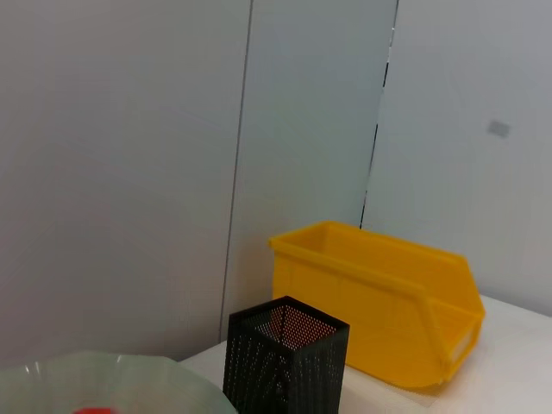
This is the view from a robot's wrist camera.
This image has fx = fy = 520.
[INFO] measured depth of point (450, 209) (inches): 34
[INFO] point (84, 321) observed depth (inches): 19
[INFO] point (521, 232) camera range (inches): 32
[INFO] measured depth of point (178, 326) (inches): 23
